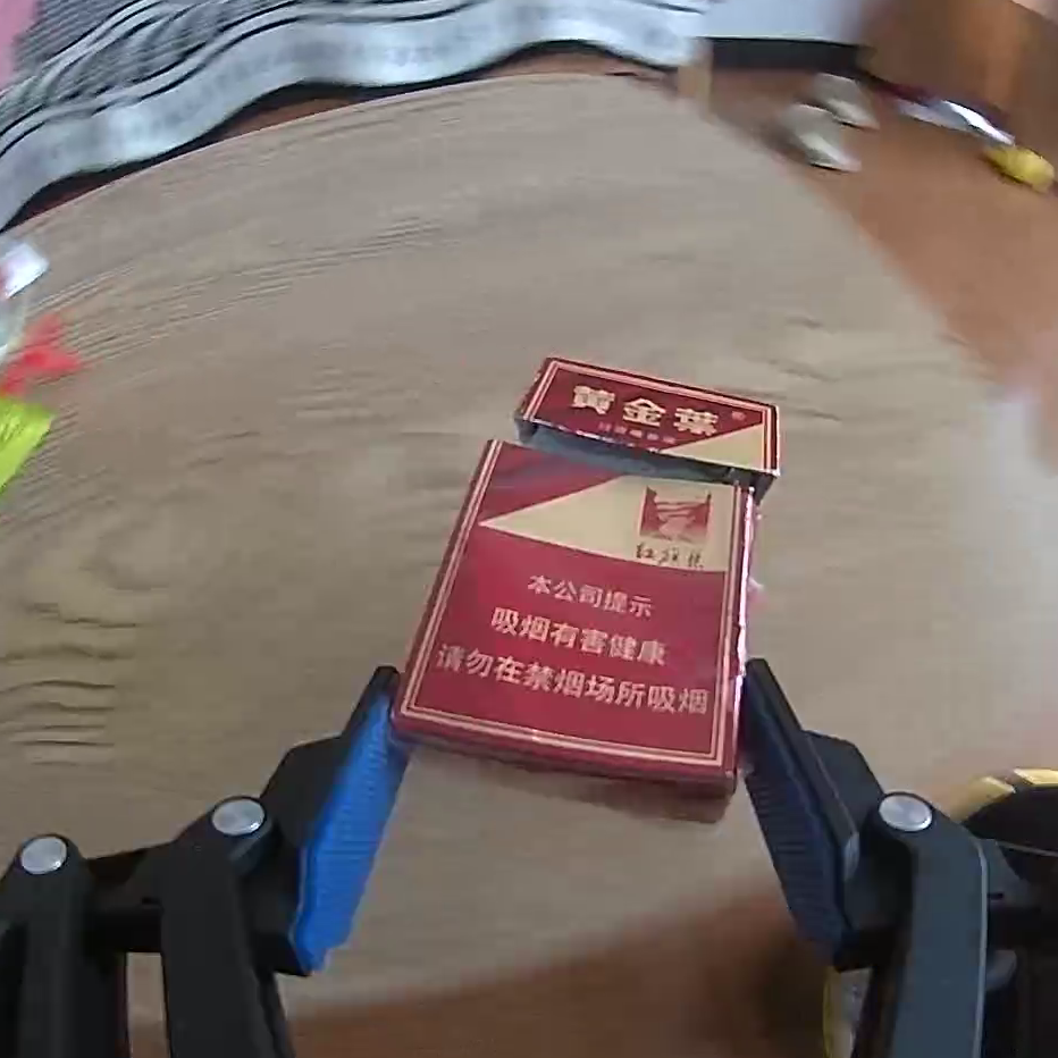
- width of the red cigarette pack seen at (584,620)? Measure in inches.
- Around 2.1 inches.
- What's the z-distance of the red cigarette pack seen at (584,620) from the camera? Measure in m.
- Around 0.117 metres.
